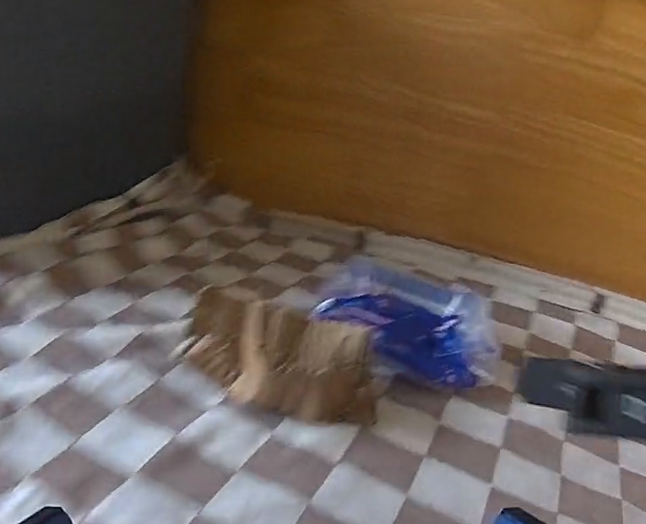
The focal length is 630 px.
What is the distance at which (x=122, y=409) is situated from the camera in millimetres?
325

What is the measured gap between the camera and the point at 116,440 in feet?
0.978

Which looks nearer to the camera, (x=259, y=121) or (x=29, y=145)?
(x=29, y=145)

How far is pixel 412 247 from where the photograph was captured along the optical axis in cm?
62.4

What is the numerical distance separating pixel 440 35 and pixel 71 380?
45.1 cm

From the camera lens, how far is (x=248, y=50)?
658 millimetres

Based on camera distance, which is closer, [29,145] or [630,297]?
[29,145]

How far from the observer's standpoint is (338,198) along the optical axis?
658 mm

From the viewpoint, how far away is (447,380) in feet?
1.320

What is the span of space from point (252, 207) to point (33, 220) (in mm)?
249

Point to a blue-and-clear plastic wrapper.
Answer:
[407,321]

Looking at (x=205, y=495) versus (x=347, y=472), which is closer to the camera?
(x=205, y=495)

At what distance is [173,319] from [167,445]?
0.150 meters

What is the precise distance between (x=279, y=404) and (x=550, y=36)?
16.57 inches

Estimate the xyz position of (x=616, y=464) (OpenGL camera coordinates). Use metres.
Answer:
(0.188, -0.120, -0.352)

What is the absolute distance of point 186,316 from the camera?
17.75 inches

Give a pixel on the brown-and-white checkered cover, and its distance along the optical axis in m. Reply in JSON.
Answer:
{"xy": [114, 469], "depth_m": 0.277}

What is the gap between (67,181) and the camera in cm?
54.5

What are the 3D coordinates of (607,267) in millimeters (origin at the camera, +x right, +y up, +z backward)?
(271, 2, -560)
